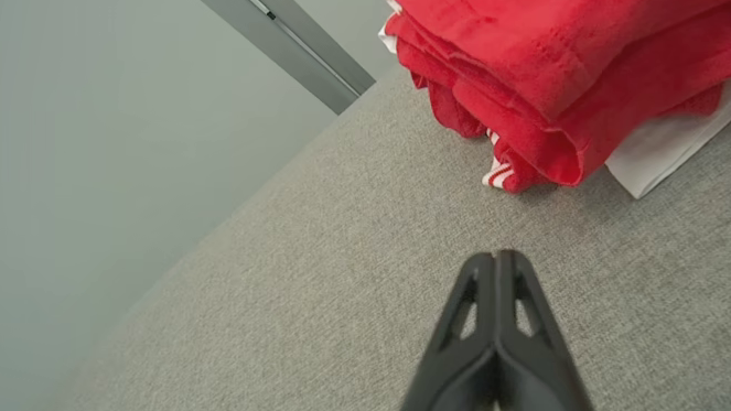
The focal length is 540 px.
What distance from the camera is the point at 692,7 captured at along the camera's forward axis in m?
0.14

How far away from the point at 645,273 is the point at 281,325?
184mm

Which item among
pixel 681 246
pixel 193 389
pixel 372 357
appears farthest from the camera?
pixel 193 389

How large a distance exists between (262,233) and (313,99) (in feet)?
1.23

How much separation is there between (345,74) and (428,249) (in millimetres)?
497

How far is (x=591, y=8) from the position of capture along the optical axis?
0.446 ft

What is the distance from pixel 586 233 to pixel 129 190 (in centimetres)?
67.2

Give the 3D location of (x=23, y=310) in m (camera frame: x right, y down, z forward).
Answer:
(-0.453, 0.142, 0.822)

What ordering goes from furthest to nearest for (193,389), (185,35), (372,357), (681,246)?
(185,35) > (193,389) > (372,357) > (681,246)

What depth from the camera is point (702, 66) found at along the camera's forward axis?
6.03 inches

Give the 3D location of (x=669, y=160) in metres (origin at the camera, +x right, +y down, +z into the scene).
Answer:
(0.109, -0.017, 0.180)

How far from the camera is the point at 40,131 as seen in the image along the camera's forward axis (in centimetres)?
69.9

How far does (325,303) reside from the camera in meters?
0.27

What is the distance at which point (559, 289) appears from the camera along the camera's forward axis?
185 millimetres

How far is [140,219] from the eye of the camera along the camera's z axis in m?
0.78

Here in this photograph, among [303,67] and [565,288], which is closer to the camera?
[565,288]

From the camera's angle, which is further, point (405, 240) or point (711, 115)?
point (405, 240)

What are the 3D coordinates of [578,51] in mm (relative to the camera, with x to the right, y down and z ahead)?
(56, -41, 138)

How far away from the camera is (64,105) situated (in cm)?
68.6

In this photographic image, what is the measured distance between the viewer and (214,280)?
0.38 meters

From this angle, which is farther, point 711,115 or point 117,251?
point 117,251

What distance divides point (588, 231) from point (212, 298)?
0.816ft

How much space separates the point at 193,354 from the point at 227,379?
5.0cm
